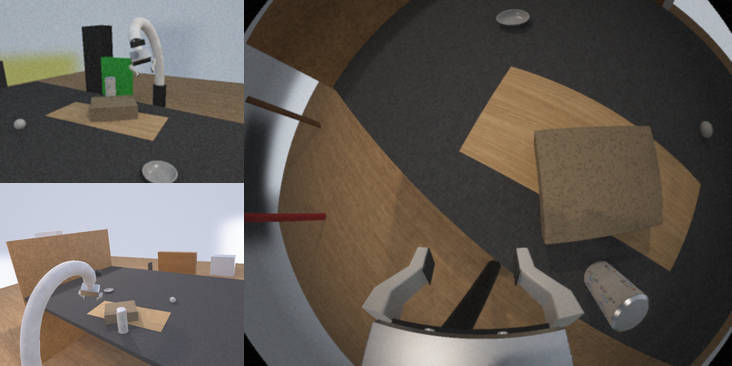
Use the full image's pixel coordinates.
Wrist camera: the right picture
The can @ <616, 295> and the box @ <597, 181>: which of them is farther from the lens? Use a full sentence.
Of the can @ <616, 295> and the box @ <597, 181>, the more distant from the viewpoint is the box.
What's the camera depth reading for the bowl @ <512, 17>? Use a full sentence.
The range from the camera to the bowl @ <512, 17> is 314 mm.
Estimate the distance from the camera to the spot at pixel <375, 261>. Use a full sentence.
The spot at pixel <375, 261> lies at roughly 1216 mm from the camera.
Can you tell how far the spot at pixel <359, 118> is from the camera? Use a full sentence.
The z-distance from the camera to the spot at pixel <359, 118> is 396 mm.
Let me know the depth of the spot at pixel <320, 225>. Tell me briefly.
The spot at pixel <320, 225> sits 1495 mm from the camera.
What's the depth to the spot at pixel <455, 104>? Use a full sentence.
The z-distance from the camera to the spot at pixel <455, 104> is 324 mm.
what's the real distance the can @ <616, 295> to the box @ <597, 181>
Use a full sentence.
The vector from the can @ <616, 295> to the box @ <597, 181> has a length of 145 mm.
